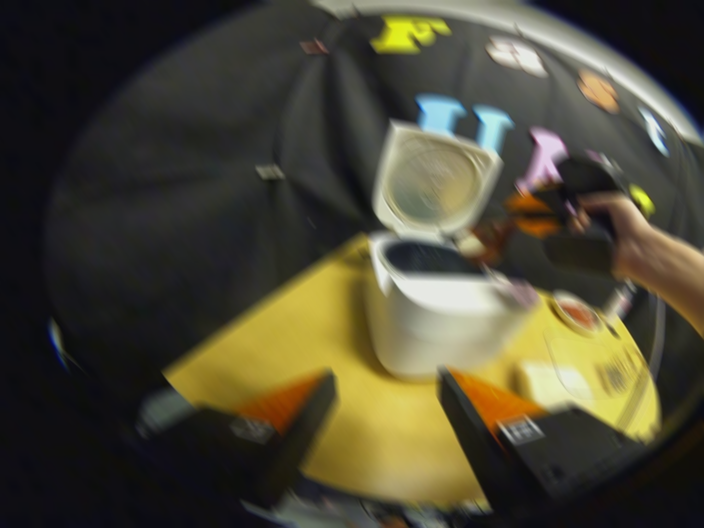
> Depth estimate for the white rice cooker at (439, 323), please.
24.0 cm
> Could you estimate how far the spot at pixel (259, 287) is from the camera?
98.8 cm
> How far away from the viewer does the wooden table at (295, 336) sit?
38.3 cm
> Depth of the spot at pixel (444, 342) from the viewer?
25.6 cm
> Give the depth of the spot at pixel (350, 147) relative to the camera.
76.5 cm
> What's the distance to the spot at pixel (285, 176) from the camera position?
83.6 cm
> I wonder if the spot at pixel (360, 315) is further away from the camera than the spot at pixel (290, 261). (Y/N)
N
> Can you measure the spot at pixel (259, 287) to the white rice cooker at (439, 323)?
90.6 cm
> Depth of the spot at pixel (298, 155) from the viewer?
80.5 cm
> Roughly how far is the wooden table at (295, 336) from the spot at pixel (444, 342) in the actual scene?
24.8 cm
